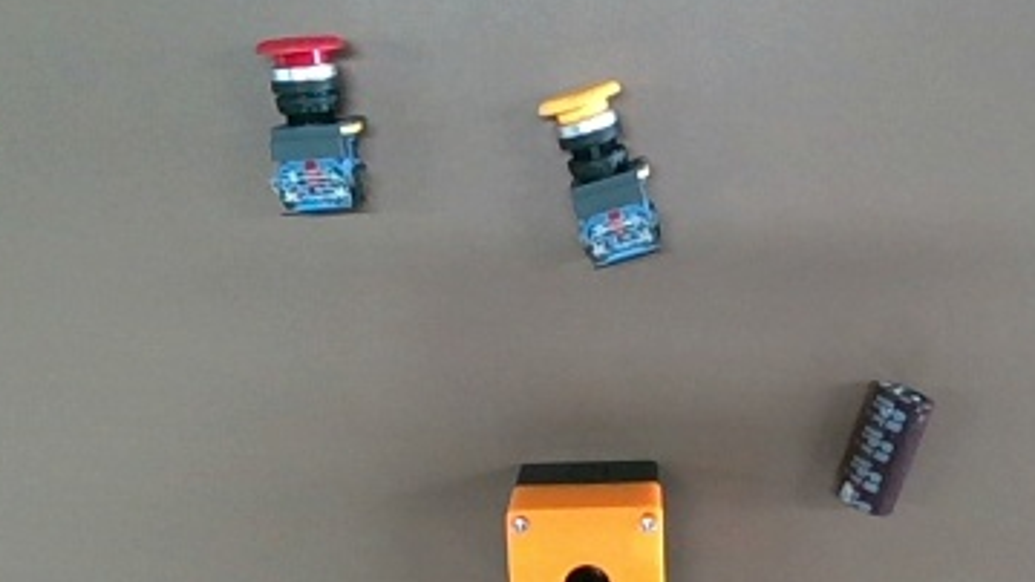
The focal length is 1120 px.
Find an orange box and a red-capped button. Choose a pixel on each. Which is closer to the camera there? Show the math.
Orange box: pixel (586, 577), depth ≈ 54.5 cm
Red-capped button: pixel (286, 53), depth ≈ 49.3 cm
Comparison: 49.3 < 54.5
Closer: red-capped button
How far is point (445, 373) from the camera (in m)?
0.56
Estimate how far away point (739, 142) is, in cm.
53.2
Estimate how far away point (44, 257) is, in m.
0.54
